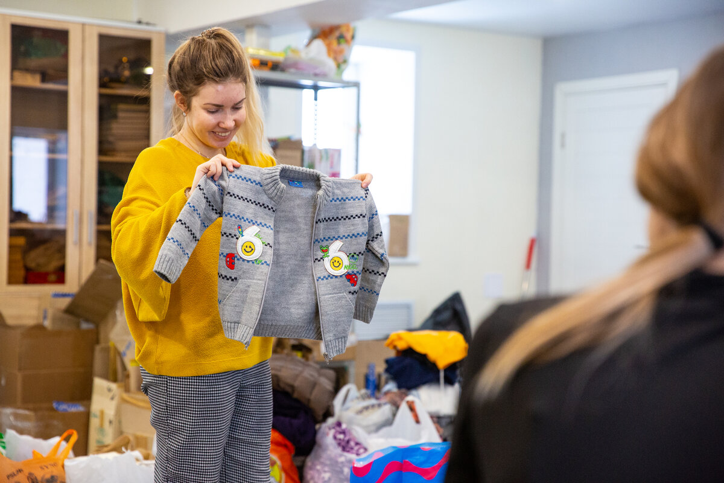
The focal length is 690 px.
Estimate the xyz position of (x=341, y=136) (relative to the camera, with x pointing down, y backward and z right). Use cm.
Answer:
(-51, -337, -10)

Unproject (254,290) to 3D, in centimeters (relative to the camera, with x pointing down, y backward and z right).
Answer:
(10, -147, -23)

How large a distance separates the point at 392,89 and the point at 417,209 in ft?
2.79

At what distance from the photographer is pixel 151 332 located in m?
1.46

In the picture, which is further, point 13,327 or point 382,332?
point 382,332

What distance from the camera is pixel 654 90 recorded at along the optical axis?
4.65 meters

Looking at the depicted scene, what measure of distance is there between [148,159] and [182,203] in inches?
5.8

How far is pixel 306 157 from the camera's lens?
3.29m

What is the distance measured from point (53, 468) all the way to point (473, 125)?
374 cm

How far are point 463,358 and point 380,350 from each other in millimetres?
600

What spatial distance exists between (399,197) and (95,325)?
2.33 meters

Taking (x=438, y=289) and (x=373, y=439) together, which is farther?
(x=438, y=289)

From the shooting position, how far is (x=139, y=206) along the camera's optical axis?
1422 millimetres

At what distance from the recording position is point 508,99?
16.9 feet

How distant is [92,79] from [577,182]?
3.37m

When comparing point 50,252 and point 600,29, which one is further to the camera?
point 600,29

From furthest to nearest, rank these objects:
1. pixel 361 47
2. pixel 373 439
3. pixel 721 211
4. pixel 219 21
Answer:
pixel 361 47, pixel 219 21, pixel 373 439, pixel 721 211

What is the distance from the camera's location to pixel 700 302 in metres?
0.59

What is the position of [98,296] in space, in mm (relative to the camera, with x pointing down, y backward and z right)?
(250, -3139, -1192)

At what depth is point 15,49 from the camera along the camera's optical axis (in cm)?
343

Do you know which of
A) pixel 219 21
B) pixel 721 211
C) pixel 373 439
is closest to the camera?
pixel 721 211

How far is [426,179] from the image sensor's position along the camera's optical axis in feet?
16.0

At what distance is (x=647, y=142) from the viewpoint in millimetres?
615
